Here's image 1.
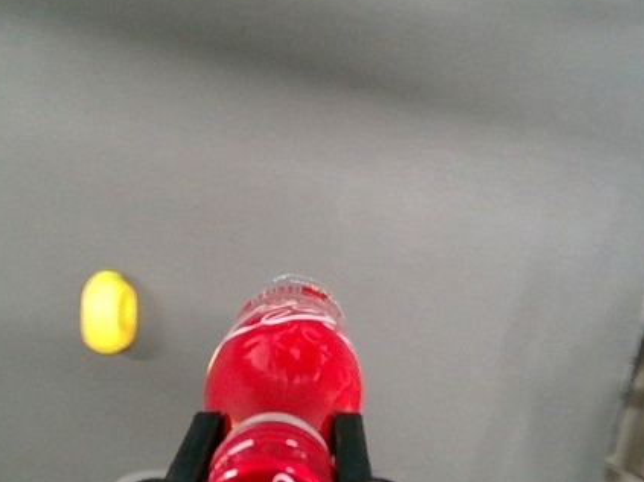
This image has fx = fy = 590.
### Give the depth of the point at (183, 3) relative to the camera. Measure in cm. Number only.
61.6

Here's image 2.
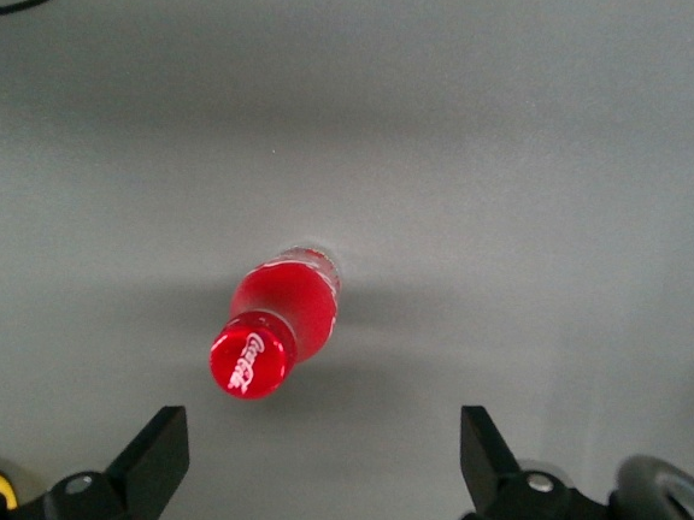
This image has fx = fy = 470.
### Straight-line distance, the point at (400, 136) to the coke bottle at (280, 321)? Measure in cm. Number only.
20.0

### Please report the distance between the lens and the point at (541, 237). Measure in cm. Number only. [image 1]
64.0

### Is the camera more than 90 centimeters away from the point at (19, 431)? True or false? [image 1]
False.

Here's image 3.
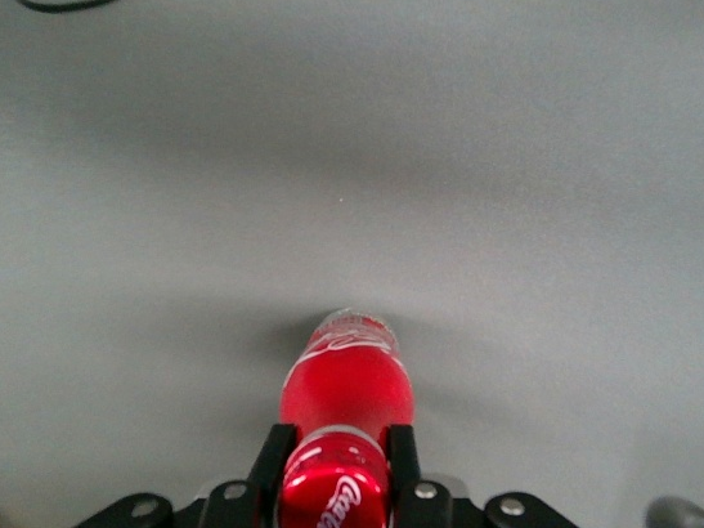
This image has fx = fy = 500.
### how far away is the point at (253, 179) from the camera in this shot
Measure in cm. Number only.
31.4

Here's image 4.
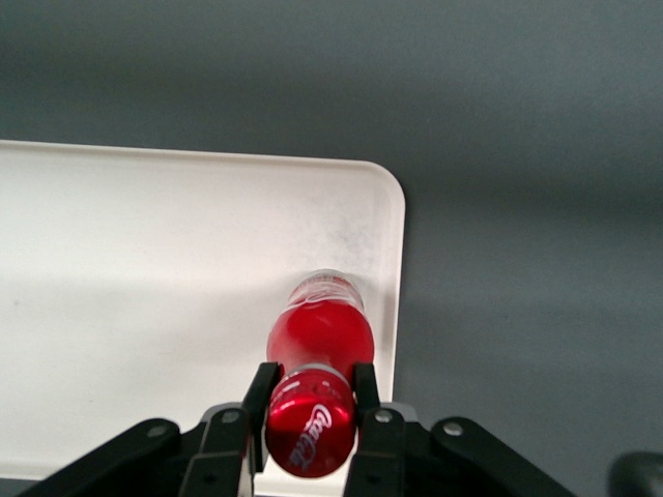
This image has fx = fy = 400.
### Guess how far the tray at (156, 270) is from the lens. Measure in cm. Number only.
32.0

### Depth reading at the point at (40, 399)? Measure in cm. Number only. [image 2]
34.2

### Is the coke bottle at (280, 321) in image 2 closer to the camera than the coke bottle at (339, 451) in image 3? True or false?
False.

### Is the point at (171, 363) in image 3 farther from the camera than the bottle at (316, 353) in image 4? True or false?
True.

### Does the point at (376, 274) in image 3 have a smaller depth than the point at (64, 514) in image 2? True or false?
False.

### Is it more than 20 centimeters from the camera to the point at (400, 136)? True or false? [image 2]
True.

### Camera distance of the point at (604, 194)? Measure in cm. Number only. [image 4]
31.9

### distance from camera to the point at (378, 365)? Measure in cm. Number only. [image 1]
63.9

